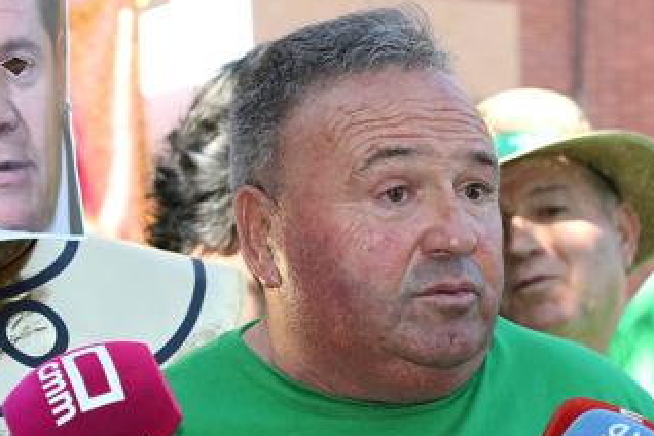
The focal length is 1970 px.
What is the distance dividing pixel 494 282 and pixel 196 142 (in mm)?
1918

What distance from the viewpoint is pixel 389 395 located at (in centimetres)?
266

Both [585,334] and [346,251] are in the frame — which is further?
[585,334]

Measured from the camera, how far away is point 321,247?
2658 millimetres

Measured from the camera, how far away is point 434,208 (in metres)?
2.61

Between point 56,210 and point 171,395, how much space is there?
0.82 metres

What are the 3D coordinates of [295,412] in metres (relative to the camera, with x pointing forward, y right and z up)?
(2.68, -0.04, -0.26)

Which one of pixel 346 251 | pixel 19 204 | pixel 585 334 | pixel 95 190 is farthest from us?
pixel 95 190

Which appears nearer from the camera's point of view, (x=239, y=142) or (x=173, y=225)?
(x=239, y=142)

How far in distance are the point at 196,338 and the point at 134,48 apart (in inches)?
119

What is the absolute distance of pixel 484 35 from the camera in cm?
1319

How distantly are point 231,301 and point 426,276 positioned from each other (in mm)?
880

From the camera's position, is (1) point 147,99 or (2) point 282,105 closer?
(2) point 282,105

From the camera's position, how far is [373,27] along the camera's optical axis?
2752 millimetres

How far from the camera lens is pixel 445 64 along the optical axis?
277 centimetres

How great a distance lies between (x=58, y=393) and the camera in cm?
245

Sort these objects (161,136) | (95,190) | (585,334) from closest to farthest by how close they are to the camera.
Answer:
(585,334) < (161,136) < (95,190)

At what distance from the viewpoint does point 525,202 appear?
433cm

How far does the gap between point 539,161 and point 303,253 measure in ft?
5.70

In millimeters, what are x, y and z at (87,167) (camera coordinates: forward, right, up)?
(6285, -758, 159)

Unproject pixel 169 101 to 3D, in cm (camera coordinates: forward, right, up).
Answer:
(511, -40, 30)

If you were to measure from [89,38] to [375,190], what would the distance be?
12.2 feet

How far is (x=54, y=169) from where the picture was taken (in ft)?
10.8
